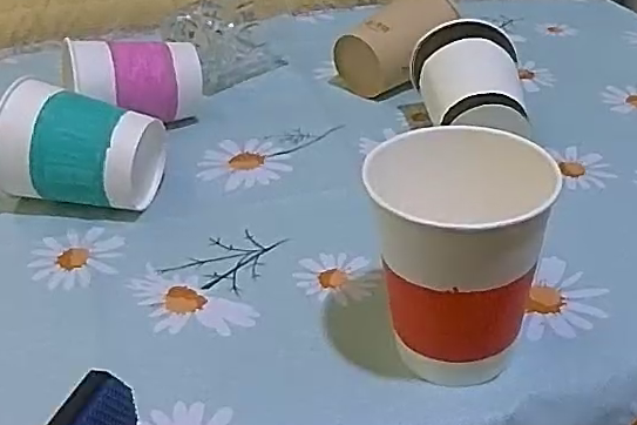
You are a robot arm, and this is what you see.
Q1. Can you tell me if the red-banded cup is too wide for a gripper that opens to 0.1 m? Answer in JSON.
A1. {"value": false}

Q2. Say right or left: which way should the red-banded cup move to be centred horizontally in this photo? Answer in JSON.
A2. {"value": "left"}

